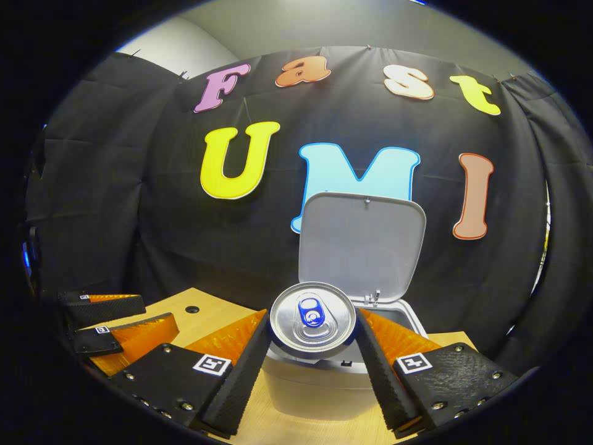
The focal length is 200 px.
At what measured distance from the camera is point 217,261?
2.166 feet

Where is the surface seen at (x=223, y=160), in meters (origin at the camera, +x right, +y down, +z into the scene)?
(-0.255, -0.242, 0.617)

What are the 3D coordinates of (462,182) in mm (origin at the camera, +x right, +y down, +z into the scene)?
(470, -139, 405)

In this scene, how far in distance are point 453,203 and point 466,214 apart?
0.195 feet

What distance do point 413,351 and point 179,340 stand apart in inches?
23.53

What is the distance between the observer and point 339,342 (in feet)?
0.344

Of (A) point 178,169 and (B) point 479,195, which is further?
(A) point 178,169

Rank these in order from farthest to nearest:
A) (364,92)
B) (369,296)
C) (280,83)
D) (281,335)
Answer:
(280,83) > (364,92) > (369,296) > (281,335)

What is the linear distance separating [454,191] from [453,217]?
8.5 cm

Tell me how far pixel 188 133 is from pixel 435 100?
3.158 ft

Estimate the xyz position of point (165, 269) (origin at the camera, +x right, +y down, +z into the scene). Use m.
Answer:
(-0.600, 0.230, 0.726)

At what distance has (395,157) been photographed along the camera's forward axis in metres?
0.459

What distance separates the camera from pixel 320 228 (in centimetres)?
29.8

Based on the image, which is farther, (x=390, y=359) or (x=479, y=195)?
(x=479, y=195)

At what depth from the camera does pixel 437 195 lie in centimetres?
43.5

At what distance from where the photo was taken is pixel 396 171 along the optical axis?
1.503 ft

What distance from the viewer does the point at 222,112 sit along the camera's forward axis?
0.642 meters

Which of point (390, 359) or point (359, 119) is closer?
point (390, 359)

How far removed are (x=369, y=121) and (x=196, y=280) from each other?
0.900 metres

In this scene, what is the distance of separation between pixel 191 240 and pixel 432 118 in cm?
97.0

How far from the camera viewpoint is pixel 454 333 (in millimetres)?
428

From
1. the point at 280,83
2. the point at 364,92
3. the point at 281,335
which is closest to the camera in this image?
the point at 281,335

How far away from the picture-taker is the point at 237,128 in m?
0.614
